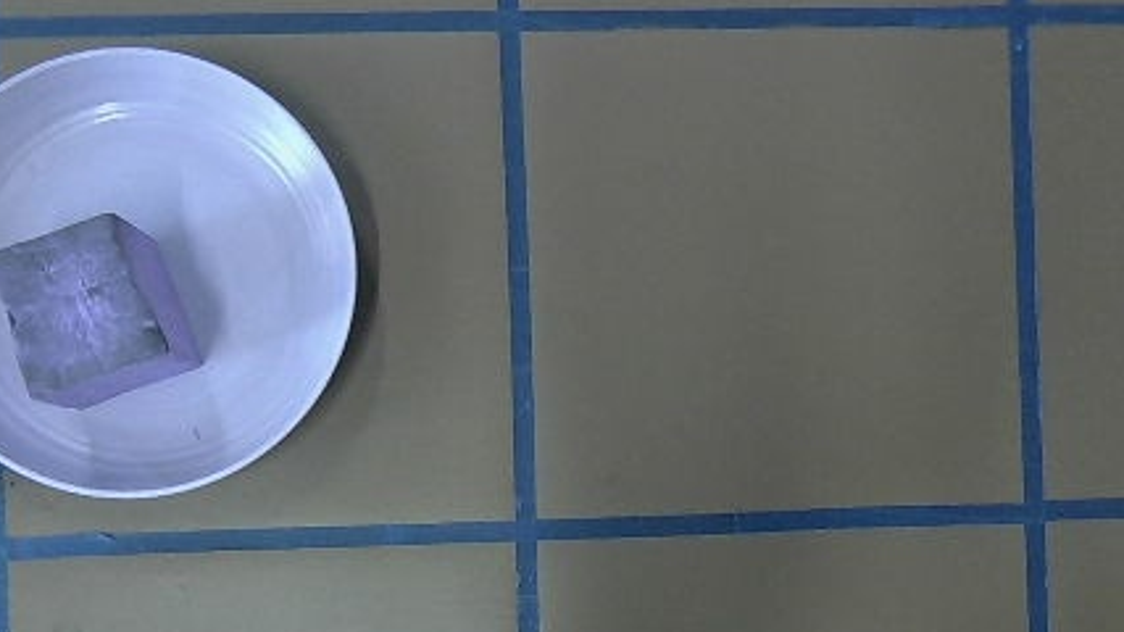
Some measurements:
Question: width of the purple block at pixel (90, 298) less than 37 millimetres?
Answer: no

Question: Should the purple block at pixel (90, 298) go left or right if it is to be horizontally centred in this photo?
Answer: right

